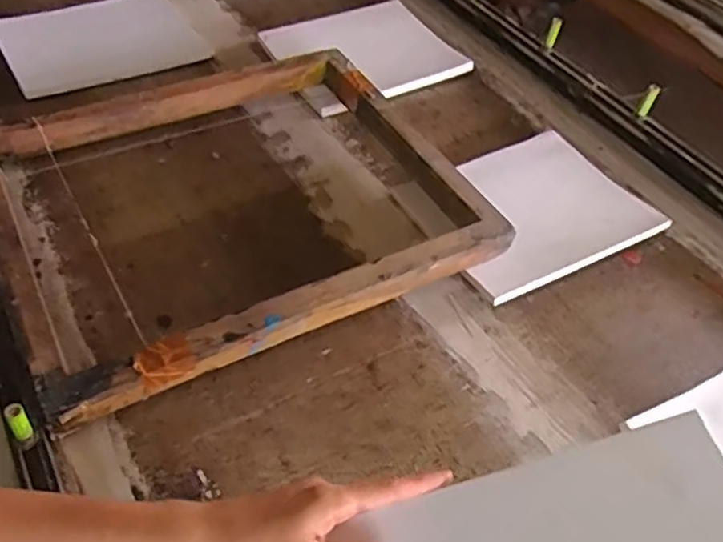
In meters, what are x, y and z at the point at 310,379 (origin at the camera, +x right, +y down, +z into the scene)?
(-0.049, 0.104, 0.609)

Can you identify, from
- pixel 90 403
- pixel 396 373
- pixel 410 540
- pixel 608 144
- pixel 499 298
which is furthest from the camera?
pixel 608 144

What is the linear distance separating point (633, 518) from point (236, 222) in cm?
50.0

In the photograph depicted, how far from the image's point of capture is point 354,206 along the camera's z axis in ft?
2.515

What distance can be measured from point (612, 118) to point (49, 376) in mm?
818

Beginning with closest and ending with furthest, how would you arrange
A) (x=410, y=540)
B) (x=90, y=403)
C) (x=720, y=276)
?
(x=410, y=540), (x=90, y=403), (x=720, y=276)

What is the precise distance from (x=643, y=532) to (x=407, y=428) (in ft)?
0.786

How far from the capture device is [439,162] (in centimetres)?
76.6

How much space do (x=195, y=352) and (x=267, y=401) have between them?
0.273 feet

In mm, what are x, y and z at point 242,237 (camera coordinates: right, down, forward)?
(-136, -38, 718)

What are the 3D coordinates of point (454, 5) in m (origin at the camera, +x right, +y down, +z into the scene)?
(0.163, -0.470, 1.150)

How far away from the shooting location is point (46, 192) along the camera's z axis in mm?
718

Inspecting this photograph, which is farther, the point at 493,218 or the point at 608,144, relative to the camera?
the point at 608,144

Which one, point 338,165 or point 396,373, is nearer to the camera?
point 396,373

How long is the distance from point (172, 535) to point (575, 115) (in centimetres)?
83.5

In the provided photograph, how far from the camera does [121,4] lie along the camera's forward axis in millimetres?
1005

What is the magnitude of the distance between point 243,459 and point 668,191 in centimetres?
66.1

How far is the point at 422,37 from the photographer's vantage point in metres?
1.000

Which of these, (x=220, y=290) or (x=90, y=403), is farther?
(x=220, y=290)

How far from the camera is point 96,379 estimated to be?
52.7 cm

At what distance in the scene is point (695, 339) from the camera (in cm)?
70.2

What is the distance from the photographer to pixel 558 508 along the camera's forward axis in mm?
385

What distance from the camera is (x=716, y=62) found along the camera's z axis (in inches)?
46.53
